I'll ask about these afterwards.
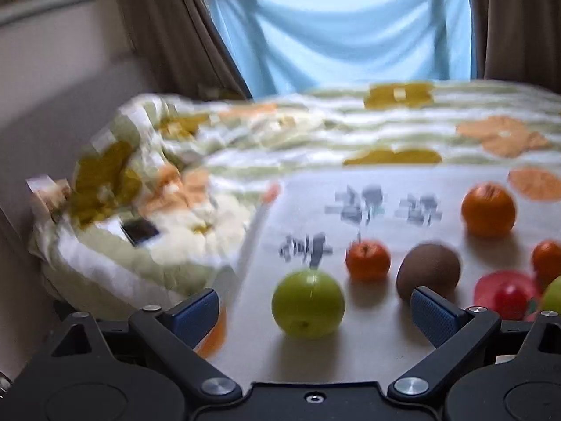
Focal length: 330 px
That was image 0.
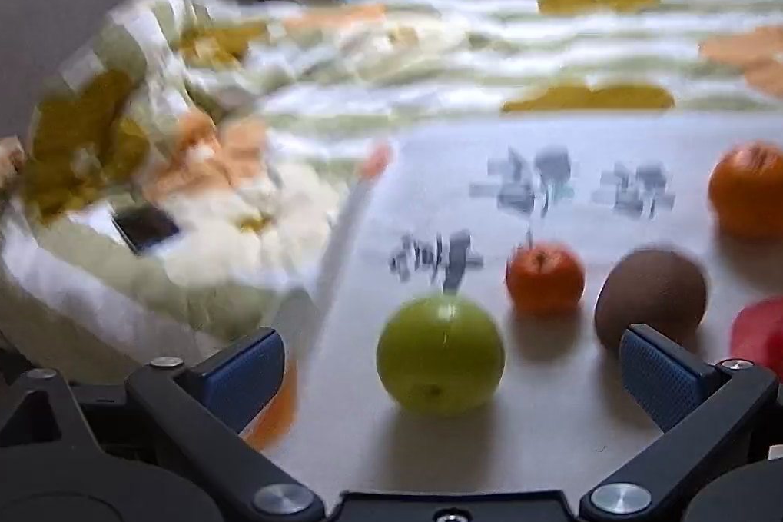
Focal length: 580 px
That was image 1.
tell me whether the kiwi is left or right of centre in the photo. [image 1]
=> Right.
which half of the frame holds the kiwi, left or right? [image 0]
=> Right.
